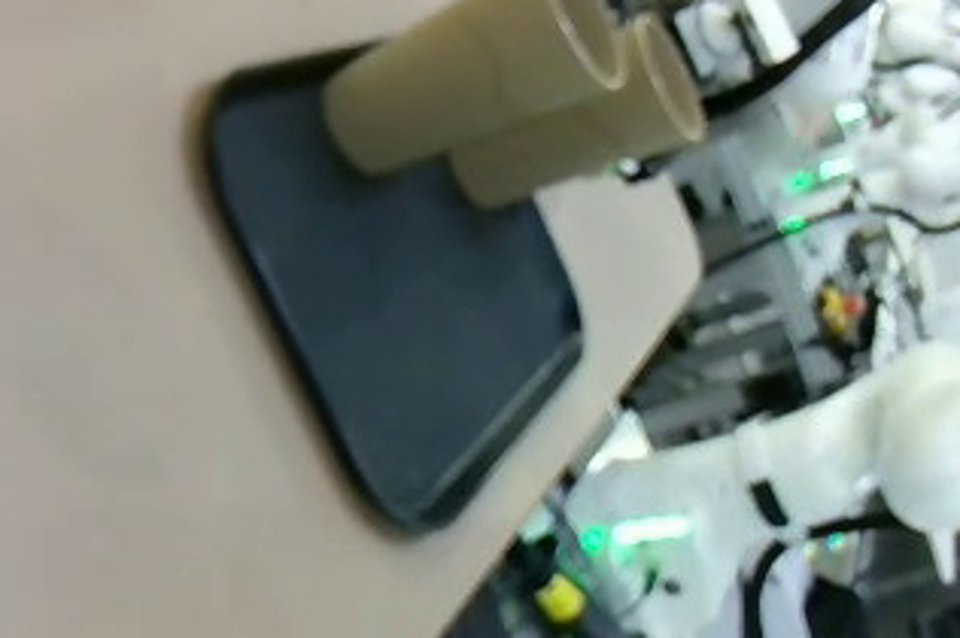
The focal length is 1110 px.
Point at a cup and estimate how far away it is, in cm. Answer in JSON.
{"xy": [517, 50], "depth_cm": 55.5}
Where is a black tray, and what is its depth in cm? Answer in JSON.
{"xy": [423, 308], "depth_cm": 65.9}
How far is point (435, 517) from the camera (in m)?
0.594
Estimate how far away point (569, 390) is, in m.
0.793
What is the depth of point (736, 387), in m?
2.902
